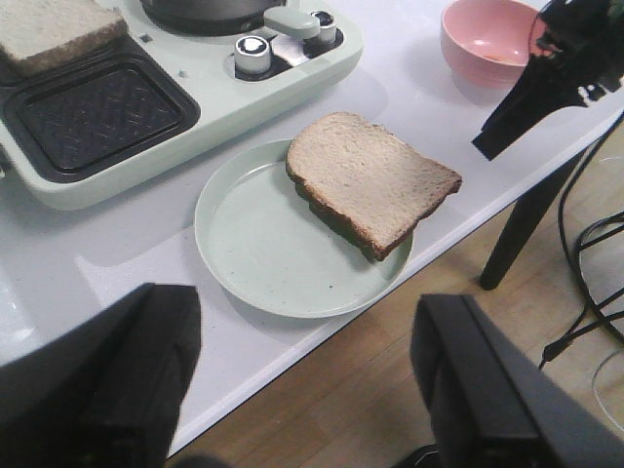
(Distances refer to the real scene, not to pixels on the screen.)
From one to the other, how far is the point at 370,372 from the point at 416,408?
0.13m

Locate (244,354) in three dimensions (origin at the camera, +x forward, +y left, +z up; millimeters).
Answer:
(351, 50, -104)

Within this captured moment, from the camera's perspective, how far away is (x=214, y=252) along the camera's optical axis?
39.0 cm

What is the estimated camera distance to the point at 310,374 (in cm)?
113.2

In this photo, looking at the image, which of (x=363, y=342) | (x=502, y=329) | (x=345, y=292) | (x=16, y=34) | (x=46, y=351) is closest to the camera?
(x=46, y=351)

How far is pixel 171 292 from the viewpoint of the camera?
0.11 m

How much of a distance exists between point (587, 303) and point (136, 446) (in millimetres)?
1516

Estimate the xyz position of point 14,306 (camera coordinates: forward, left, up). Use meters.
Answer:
(0.363, 0.225, -0.071)

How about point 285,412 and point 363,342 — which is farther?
point 363,342

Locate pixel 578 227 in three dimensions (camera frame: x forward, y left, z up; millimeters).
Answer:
(1515, -835, -48)

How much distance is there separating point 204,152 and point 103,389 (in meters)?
0.40

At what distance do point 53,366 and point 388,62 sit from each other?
0.56m

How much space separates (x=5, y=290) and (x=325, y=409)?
0.85m

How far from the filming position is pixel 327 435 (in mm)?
1049

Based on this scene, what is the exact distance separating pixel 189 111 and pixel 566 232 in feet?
4.64

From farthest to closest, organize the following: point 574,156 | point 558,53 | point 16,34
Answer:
point 574,156 → point 16,34 → point 558,53

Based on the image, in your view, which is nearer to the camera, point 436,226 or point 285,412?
point 436,226

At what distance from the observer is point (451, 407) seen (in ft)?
0.28

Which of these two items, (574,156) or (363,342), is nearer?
(574,156)

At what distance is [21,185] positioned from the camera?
1.397 ft

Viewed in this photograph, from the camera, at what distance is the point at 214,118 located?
0.41 metres

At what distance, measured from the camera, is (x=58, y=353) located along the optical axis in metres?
0.08

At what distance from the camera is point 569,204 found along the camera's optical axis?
156.9 cm
